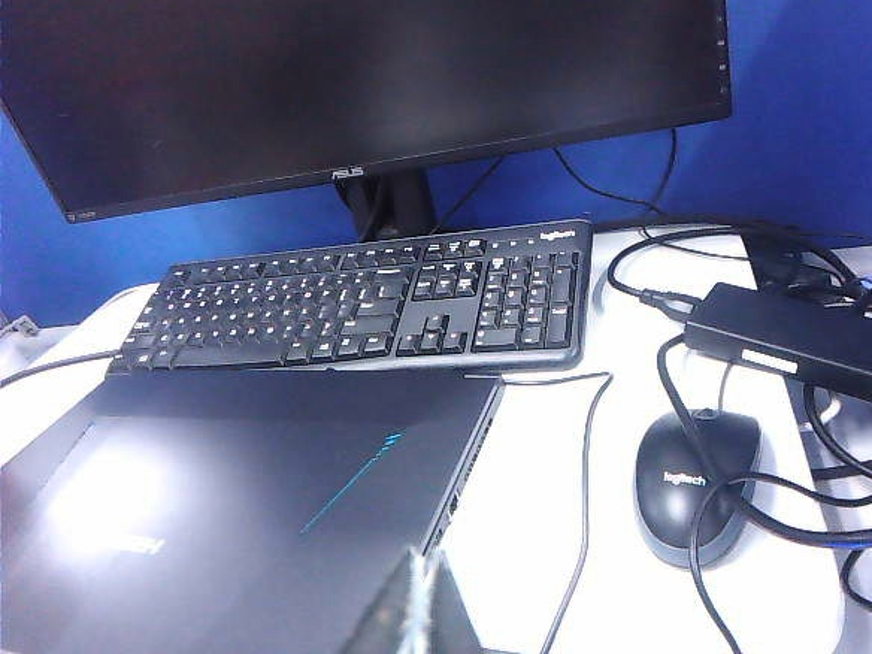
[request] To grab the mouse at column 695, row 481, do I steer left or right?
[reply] Right
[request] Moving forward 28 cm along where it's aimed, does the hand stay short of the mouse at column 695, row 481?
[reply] No
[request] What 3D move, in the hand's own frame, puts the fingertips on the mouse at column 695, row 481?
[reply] Right by 10.7 cm, then down by 17.0 cm, then forward by 17.5 cm
